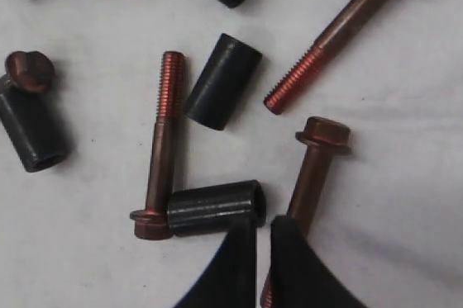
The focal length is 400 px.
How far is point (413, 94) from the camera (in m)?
0.15
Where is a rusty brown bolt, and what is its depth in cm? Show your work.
Location: (30, 71)
Endpoints: (20, 51), (23, 91)
Apparent span = √((23 − 20)² + (91 − 51)²) = 40 px
True span ≈ 1.8 cm
Distance from the camera = focal length × true span ÷ apparent span = 400 × 1.8 ÷ 40 = 18.0 cm
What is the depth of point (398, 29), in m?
0.15
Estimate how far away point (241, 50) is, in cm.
14.9
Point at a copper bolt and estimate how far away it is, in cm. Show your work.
Location: (151, 226)
Endpoints: (150, 240), (164, 54)
Apparent span = √((164 − 150)² + (240 − 54)²) = 187 px
True span ≈ 7.4 cm
Distance from the camera = focal length × true span ÷ apparent span = 400 × 7.4 ÷ 187 = 15.8 cm
